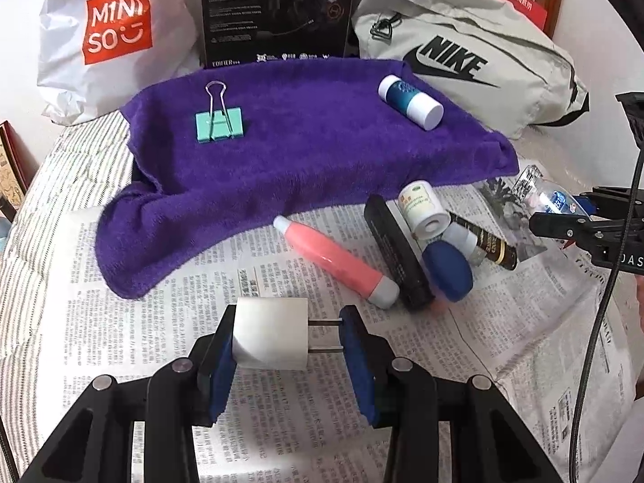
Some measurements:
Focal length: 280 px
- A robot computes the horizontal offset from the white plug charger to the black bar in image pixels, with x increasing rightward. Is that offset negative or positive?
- Positive.
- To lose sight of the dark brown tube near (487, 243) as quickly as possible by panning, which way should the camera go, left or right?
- Left.
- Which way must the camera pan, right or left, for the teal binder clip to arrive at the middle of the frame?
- Left.
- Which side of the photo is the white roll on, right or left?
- Right.
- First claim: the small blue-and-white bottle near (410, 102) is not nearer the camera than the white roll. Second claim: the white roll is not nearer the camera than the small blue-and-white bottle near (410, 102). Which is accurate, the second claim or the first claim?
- The first claim.
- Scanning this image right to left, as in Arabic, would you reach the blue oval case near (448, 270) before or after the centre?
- Before.
